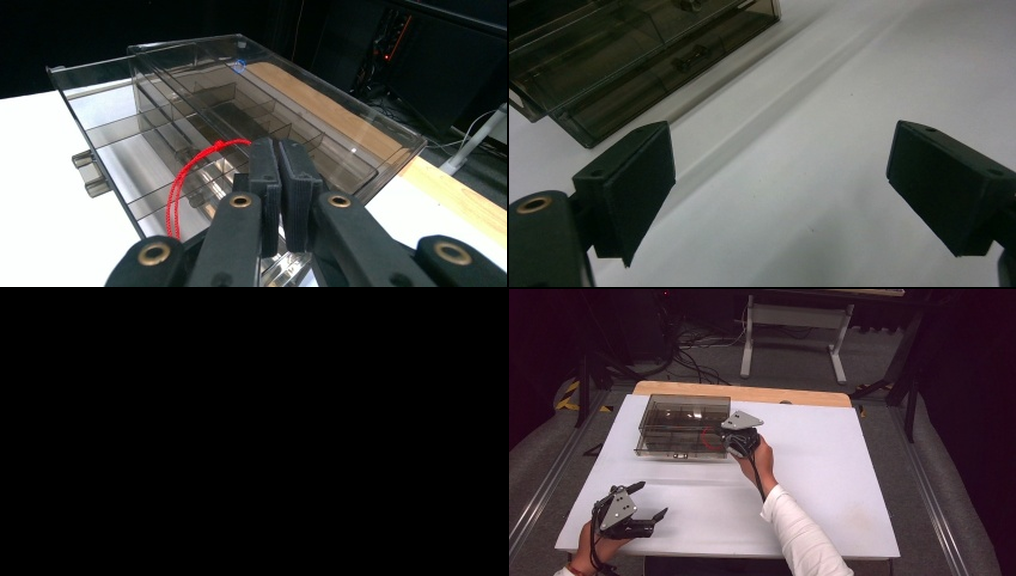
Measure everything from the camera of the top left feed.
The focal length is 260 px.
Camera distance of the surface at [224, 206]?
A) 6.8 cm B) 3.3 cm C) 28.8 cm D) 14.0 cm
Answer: A
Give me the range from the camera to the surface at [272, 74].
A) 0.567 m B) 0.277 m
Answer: B
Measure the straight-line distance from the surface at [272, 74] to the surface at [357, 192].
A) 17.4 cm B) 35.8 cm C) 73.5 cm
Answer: A
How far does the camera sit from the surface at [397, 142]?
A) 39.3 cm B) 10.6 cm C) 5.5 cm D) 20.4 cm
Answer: D
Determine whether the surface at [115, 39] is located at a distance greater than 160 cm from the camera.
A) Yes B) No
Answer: B
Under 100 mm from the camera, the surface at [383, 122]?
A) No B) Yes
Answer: A
